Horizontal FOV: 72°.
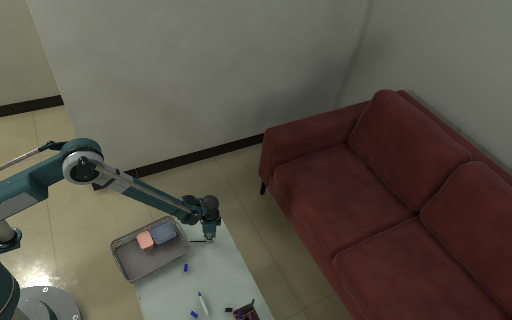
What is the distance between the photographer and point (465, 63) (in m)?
2.042

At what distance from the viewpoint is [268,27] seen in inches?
88.76

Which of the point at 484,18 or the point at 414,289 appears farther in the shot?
the point at 484,18

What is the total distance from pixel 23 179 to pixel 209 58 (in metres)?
1.393

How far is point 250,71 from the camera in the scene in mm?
2437

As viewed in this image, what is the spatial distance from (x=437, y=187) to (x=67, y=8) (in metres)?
2.109

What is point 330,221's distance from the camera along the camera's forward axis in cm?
199.0

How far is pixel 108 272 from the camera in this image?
2.114 metres

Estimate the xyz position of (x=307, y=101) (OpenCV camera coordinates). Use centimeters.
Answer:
(43.4, -49.3, 295.4)

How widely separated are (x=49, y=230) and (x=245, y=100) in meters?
1.581

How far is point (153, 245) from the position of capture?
178.9 centimetres

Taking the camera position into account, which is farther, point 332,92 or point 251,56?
point 332,92

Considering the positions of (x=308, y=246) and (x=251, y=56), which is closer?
(x=308, y=246)

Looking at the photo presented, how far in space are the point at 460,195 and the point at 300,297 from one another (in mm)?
1069

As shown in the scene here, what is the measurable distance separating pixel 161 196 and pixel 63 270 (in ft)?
4.096

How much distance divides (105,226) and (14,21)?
5.319 ft

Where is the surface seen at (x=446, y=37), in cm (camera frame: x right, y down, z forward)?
(114.1, -73.4, 210.1)

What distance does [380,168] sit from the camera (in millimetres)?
2215

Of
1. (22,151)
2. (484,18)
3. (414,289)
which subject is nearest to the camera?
(414,289)

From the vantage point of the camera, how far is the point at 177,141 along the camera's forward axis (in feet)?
8.435

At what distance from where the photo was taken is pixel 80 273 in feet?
6.867

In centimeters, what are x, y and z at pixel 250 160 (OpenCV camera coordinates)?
(-4.5, 0.4, 287.5)

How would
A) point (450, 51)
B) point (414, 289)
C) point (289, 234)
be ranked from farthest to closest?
point (289, 234), point (450, 51), point (414, 289)
